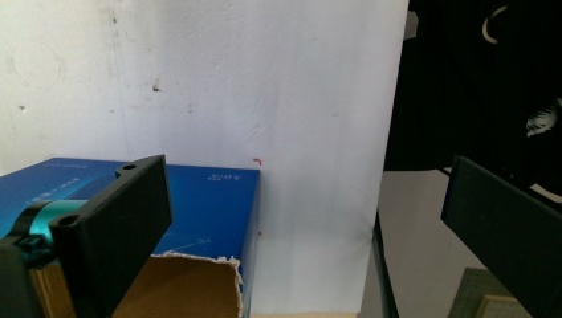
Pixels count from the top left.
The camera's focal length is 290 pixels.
Q1. Point (396, 282) and point (305, 53): which of them is farther from the lens?
A1. Point (396, 282).

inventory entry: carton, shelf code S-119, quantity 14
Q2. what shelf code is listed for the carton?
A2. the carton's shelf code is S-119.

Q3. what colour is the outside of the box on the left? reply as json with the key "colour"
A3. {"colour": "blue"}

Q4. How far does the box at (204, 206) sit from point (305, 53)?
A4. 7.2 inches.

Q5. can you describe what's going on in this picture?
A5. a torn cardboard box sits against a scuffed white wall or panel on the left, with the dark jaws of a gripper reaching in from both sides. on the right, past the edge of the panel, some black fabric hangs down. the gripper doesn't seem to be holding anything.

Q6. Tell me if point (55, 40) is nearer to the camera than 21 inches.
A6. Yes.

Q7. For this image, is the camera closer to the box at (204, 206) or not, when compared with point (229, 73)?
A7. Yes.

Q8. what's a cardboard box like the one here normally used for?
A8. storing or shipping things

